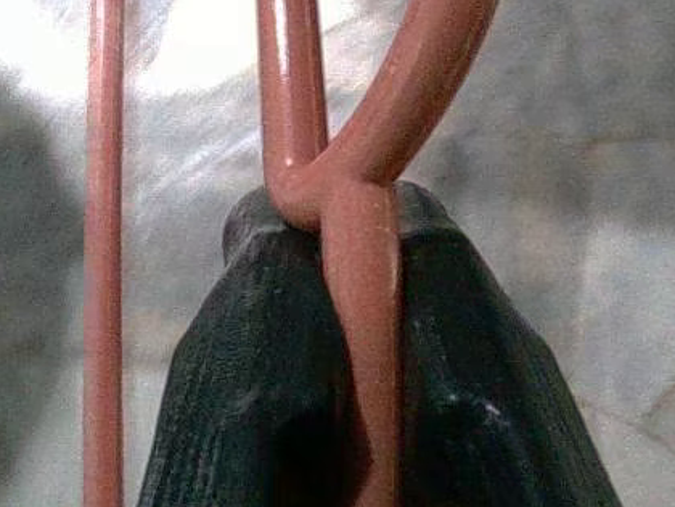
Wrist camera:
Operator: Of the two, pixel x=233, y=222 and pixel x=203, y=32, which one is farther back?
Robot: Looking at pixel x=233, y=222 and pixel x=203, y=32, the one further back is pixel x=203, y=32.
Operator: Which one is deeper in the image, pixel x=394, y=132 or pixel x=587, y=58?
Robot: Measured from the camera, the farther of pixel x=587, y=58 and pixel x=394, y=132 is pixel x=587, y=58.
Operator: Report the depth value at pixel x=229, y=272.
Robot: From the lens, pixel x=229, y=272 is about 2.8 inches away.
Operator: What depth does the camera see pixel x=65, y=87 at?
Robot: By my estimate, pixel x=65, y=87 is 26.5 inches from the camera.
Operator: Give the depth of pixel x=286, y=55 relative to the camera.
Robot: Along the camera's viewing axis, pixel x=286, y=55 is 3.1 inches out.
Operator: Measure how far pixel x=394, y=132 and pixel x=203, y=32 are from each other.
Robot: The direct distance between pixel x=394, y=132 and pixel x=203, y=32 works out to 26.5 inches.
